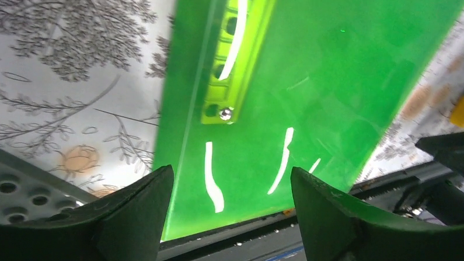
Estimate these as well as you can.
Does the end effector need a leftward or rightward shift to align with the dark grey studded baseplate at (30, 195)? left
